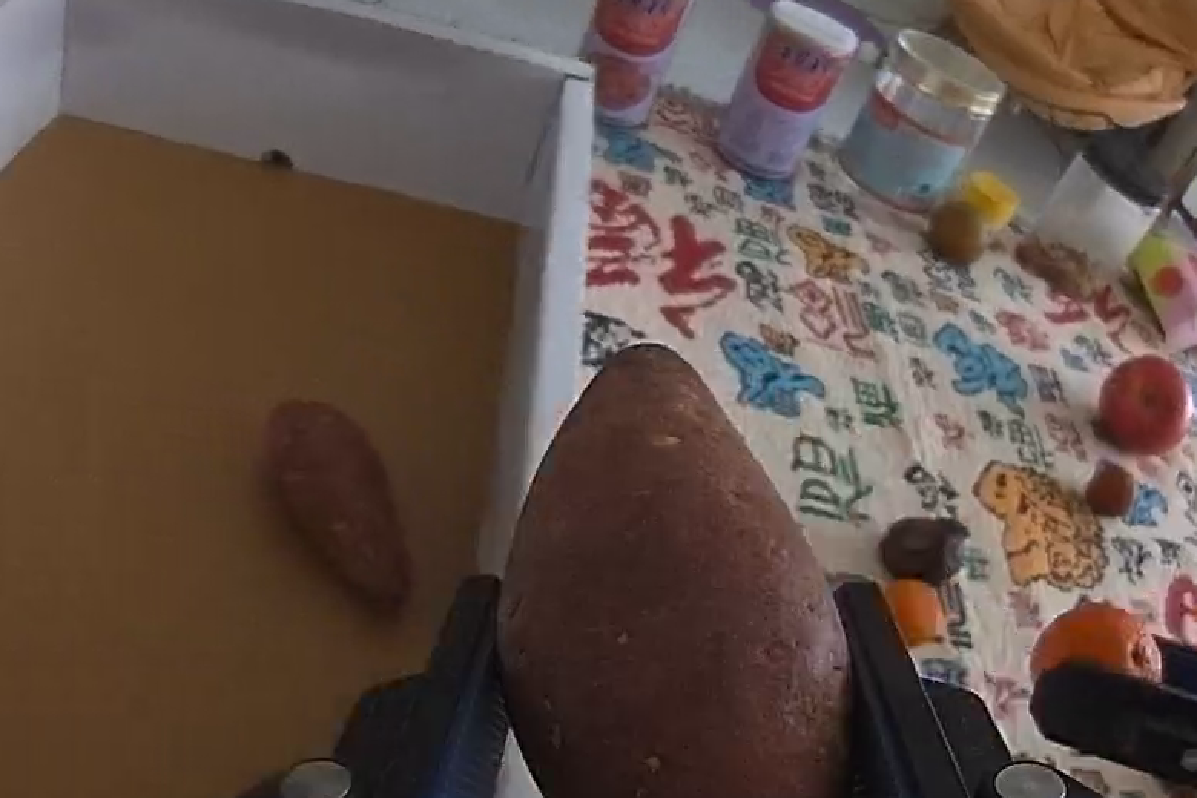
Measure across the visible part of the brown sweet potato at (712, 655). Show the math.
Physical size ≈ 3.8 cm
Endpoints: (524, 755), (827, 595)
Size in pixels = √((827 - 524)² + (755 - 595)²) = 343 px
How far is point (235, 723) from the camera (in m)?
0.277
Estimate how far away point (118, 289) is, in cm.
38.7
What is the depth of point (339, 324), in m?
0.425
